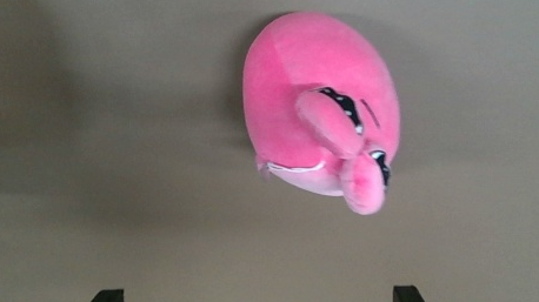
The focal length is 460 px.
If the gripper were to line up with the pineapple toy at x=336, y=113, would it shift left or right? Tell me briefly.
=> I can't spot any pineapple toy.
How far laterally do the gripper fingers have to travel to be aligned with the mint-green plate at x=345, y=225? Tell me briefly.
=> I'd need a view that shows the mint-green plate, and this one doesn't.
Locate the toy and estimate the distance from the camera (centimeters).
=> x=315, y=113, 33.4 centimetres
